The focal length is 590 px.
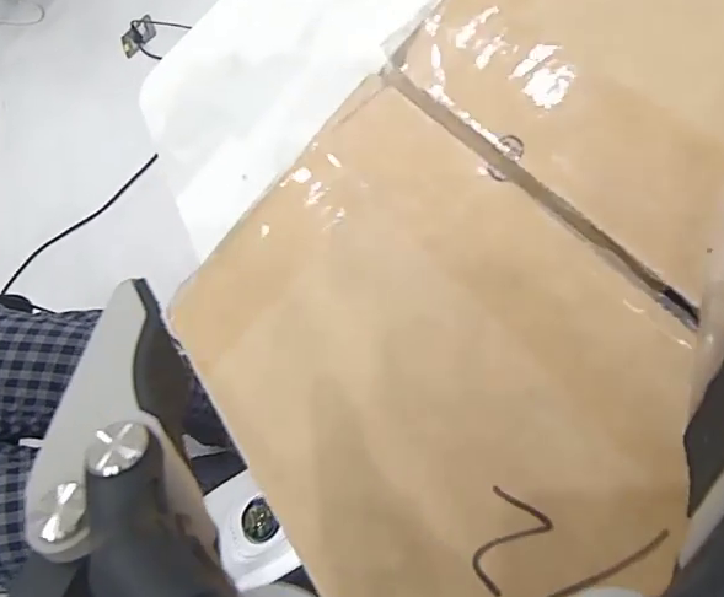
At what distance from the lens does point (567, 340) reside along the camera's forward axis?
5.56 inches

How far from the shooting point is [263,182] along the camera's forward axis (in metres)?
0.456

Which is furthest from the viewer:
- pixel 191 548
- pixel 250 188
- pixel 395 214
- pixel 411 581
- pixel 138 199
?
pixel 138 199

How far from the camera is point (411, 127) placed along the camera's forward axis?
181mm

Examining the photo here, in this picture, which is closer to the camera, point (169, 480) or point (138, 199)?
point (169, 480)

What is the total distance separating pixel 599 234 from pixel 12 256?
186.0 cm

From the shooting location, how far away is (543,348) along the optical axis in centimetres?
14.4

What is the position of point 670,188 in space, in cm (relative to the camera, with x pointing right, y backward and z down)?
(7.5, -13.4, -2.7)

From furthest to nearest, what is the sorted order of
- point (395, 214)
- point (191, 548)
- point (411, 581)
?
point (395, 214) > point (411, 581) > point (191, 548)

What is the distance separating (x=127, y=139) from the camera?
1606mm

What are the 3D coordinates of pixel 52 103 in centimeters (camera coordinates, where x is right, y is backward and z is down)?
(-91.5, -182.7, -57.4)

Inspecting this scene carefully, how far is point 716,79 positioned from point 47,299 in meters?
1.698

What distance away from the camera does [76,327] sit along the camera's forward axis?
754 mm

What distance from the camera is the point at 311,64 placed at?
454 mm

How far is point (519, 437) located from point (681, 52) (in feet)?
0.361

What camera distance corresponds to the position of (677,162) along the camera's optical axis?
134 millimetres

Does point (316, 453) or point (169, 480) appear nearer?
point (169, 480)

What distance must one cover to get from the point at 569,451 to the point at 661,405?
0.079 ft

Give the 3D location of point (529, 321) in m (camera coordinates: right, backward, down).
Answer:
(0.041, -0.148, 0.006)

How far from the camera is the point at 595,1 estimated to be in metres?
0.155

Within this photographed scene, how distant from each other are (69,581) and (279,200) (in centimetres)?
14.1

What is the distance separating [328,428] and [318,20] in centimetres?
38.5
